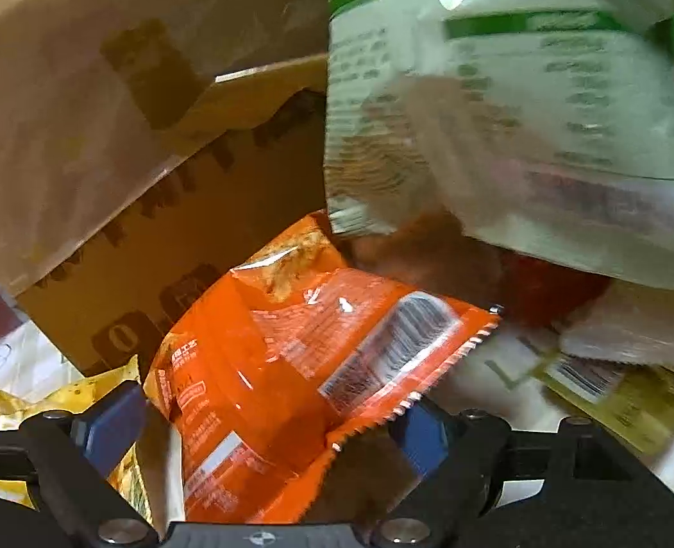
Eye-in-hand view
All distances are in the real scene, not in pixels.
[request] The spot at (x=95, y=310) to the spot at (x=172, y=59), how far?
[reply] About 5.0 inches
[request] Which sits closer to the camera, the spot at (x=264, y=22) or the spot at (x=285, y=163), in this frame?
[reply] The spot at (x=264, y=22)
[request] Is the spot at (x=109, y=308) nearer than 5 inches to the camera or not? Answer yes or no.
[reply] No
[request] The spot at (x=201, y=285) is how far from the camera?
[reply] About 9.3 inches
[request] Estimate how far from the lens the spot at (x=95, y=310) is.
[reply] About 8.5 inches
